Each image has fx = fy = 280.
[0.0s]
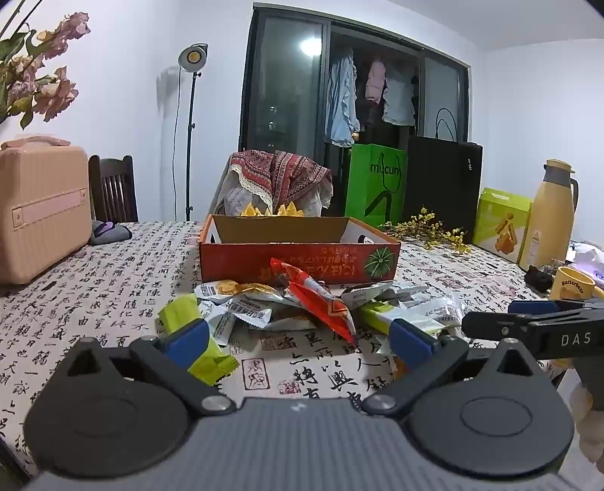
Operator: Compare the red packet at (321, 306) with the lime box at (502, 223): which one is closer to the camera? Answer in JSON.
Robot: {"value": "red packet"}
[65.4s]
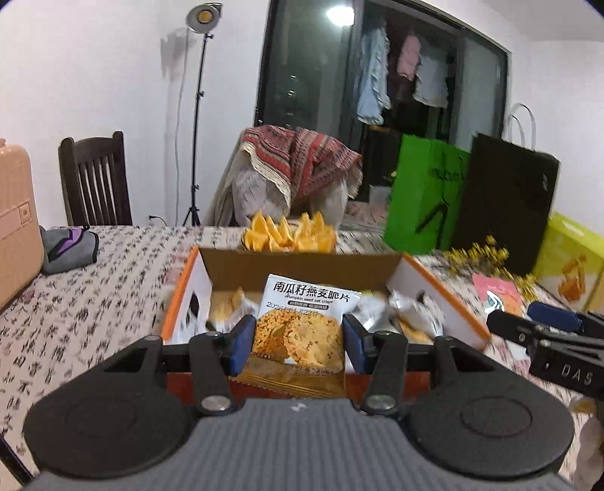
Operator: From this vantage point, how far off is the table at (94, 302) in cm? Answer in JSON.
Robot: {"value_cm": 33.3}
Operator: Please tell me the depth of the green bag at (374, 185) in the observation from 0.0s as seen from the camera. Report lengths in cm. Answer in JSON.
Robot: {"value_cm": 82.6}
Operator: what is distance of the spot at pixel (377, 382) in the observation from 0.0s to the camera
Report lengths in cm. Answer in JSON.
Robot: {"value_cm": 24.4}
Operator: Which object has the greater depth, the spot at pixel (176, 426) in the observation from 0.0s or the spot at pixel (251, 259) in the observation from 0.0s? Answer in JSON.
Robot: {"value": "spot at pixel (251, 259) in the observation from 0.0s"}
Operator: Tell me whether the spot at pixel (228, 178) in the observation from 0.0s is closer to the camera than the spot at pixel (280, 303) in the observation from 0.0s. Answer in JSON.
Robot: {"value": false}
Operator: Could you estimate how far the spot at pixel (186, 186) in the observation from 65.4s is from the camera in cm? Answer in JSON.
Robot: {"value_cm": 166.9}
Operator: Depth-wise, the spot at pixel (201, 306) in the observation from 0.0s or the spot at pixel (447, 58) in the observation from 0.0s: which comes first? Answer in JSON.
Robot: {"value": "spot at pixel (201, 306) in the observation from 0.0s"}
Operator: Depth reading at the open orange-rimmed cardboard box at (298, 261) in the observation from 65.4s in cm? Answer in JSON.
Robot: {"value_cm": 41.7}
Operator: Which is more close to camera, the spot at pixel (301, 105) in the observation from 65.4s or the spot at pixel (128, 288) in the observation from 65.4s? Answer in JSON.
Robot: {"value": "spot at pixel (128, 288) in the observation from 65.4s"}
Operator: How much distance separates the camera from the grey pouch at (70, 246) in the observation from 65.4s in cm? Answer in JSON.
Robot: {"value_cm": 43.4}
